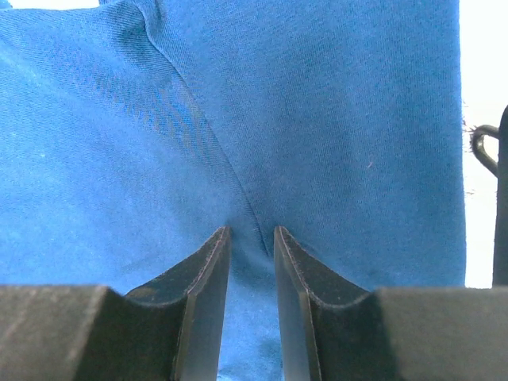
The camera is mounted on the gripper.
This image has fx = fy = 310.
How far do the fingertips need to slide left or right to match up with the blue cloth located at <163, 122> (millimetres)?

Left: 38 millimetres.

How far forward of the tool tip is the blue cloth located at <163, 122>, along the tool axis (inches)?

1.1 inches.

